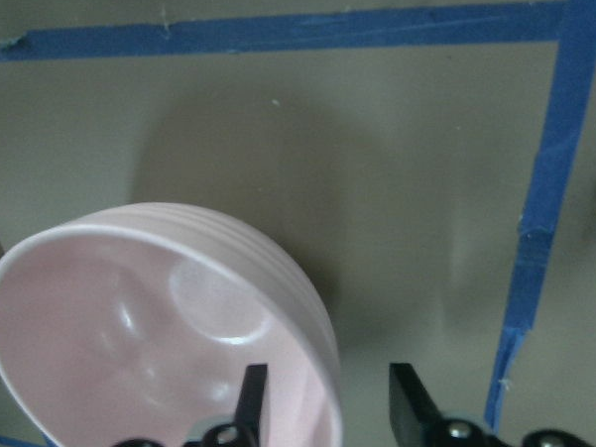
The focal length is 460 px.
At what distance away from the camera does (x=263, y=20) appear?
13.7cm

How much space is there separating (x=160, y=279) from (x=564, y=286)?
149 millimetres

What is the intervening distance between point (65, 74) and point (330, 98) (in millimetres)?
94

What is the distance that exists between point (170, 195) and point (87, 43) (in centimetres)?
5.8

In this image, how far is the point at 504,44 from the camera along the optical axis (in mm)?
124

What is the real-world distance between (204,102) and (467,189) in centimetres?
8.9

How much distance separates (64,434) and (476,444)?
0.148 meters

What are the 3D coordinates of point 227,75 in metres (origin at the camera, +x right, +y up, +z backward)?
(-0.022, 0.047, -0.147)

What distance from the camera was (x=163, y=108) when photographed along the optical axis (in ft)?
0.517

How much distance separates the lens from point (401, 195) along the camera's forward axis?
0.151 metres

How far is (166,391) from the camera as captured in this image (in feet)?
0.653

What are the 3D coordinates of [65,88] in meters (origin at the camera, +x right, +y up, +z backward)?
(-0.083, 0.048, -0.163)

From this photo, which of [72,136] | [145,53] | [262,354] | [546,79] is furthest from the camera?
[262,354]

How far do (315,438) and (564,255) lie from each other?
101mm

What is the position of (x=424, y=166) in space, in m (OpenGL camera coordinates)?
(0.040, 0.018, -0.144)

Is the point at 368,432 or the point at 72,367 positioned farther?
the point at 368,432

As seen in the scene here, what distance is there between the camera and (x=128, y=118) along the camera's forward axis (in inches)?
6.39

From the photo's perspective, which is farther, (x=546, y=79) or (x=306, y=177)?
(x=306, y=177)

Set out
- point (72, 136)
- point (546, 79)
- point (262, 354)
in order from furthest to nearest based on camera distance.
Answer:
point (262, 354) → point (72, 136) → point (546, 79)

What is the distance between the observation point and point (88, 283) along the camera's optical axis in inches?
6.93

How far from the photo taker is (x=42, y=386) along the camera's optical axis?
17.0cm

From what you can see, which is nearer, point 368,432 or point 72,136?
point 72,136

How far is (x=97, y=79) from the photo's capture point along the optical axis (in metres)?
0.159
